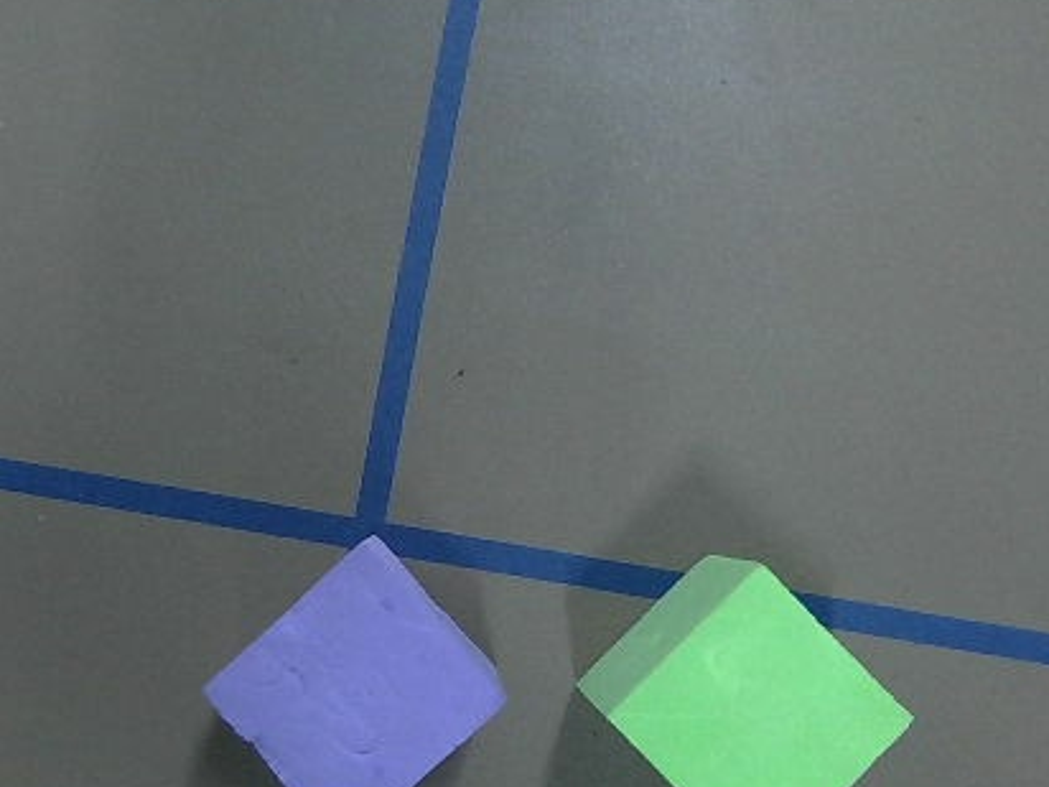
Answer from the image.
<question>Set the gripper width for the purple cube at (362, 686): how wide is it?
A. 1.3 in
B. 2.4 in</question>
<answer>B</answer>
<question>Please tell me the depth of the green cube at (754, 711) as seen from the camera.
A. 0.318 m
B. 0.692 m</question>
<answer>A</answer>
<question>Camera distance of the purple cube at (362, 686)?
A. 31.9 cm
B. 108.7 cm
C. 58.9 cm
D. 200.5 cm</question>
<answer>A</answer>
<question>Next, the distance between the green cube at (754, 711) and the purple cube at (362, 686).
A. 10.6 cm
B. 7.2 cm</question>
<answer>A</answer>
